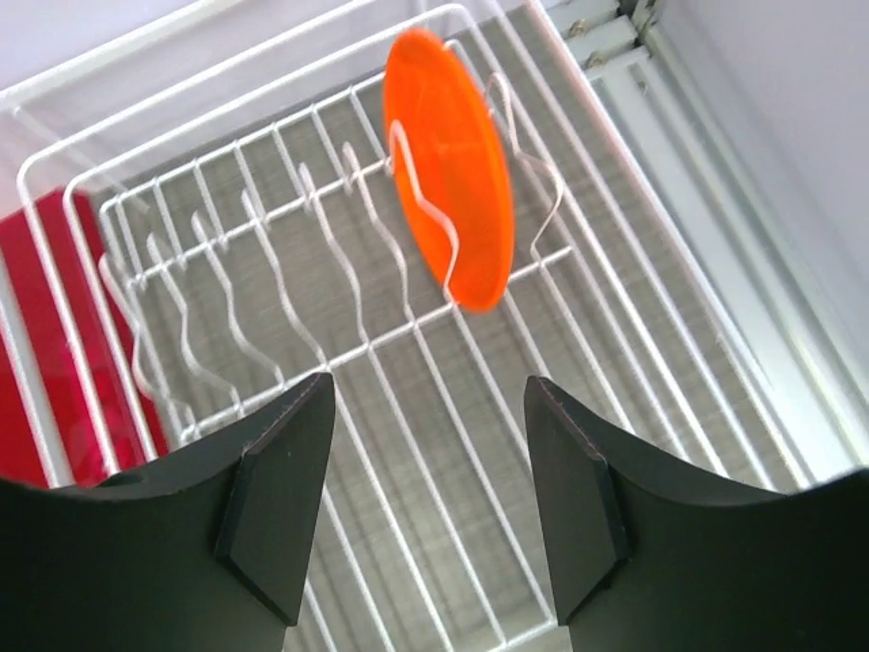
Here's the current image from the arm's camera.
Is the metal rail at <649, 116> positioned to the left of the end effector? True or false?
false

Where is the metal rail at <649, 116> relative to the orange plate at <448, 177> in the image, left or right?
right

